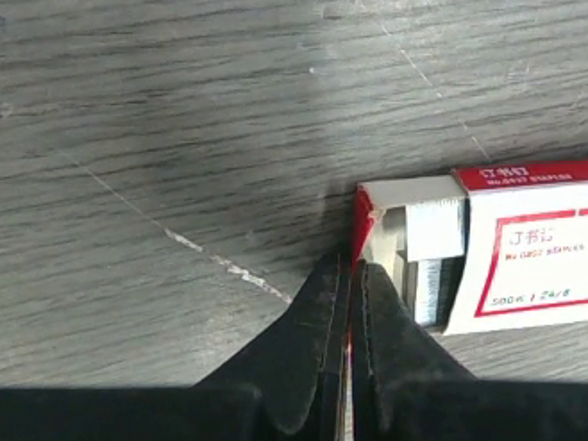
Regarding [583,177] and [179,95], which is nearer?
[179,95]

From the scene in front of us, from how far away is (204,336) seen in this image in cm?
15.2

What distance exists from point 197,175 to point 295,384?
0.191 feet

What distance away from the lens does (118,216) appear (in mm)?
130

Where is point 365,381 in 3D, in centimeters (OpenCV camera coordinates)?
(0.8, 1.9, 8.2)

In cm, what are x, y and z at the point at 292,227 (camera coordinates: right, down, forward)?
(0.0, 0.1, 14.2)

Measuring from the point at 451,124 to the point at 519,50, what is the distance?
19 millimetres

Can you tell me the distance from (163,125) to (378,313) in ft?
0.16

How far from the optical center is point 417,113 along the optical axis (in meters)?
0.13

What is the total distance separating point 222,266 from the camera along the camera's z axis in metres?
0.14

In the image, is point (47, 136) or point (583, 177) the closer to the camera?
point (47, 136)

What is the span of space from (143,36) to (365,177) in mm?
51

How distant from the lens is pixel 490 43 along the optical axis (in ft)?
0.42

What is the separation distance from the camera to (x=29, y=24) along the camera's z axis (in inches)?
4.21

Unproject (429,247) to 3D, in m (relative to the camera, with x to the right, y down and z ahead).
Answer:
(0.027, 0.005, 0.140)

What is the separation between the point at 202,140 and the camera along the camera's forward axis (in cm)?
12.5

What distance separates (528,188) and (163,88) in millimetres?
73

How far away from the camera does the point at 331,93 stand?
0.416 feet

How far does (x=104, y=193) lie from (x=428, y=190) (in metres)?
0.06

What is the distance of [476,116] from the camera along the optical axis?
0.453ft

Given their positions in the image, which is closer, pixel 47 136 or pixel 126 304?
pixel 47 136
